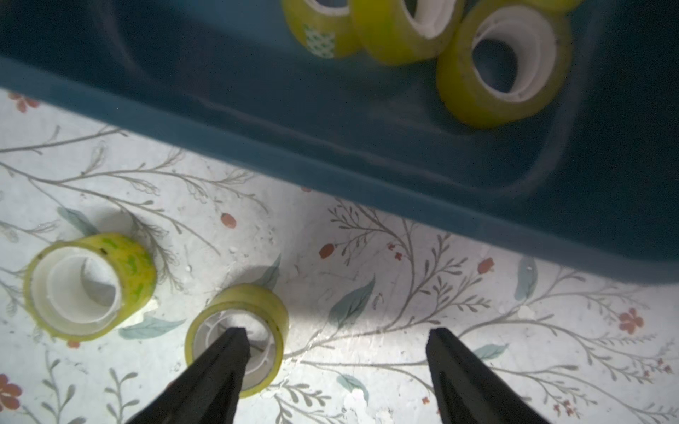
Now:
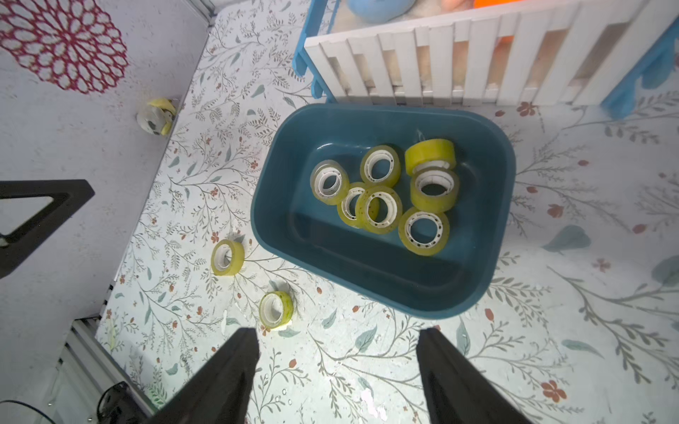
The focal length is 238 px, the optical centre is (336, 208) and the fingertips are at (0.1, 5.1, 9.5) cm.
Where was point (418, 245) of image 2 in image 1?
[492, 94]
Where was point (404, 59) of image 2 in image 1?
out of view
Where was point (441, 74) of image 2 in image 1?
out of view
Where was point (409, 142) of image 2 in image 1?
out of view
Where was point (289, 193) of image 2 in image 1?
out of view
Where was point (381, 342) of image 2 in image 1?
[384, 304]
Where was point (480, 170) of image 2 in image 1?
out of view
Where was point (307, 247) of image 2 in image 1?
[177, 104]
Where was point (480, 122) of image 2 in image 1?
out of view
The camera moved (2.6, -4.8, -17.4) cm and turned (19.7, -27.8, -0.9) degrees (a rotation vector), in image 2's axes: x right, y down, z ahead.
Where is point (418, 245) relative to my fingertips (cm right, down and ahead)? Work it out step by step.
Same point in image 1: (492, 94)
Lens distortion: small
With the camera's turn undone = (492, 94) rotated by (-19.7, 27.8, 0.9) degrees = (714, 150)
Parallax in x = 714 - 418 = 296 px
Pixels from centre = 714 - 336 = 378 px
Depth = (focal length * move right - pixels from centre * move ahead) / parallax = (238 * 2.6 - 378 * (-17.4)) / 296 = (618.8 - (-6577.2)) / 296 = 7196 / 296 = 24.3 cm
Right of the camera ≈ 8.4 cm
Down from the camera ≈ 3.5 cm
Offset = (right, down, depth) - fingertips = (8.4, 3.5, 24.3) - (0.1, 5.1, 9.5) = (8.3, -1.6, 14.8) cm
Is that point where the fingertips would close? no
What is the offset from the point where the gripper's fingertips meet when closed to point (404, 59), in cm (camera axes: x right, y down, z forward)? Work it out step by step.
Same point in image 1: out of view, so can't triangulate
Depth ≈ 23.4 cm
Right of the camera ≈ 6.8 cm
Down from the camera ≈ -13.6 cm
Offset = (right, down, depth) - fingertips = (6.8, -13.6, 23.4) - (0.1, 5.1, 9.5) = (6.7, -18.7, 13.9) cm
Is that point where the fingertips would close? no
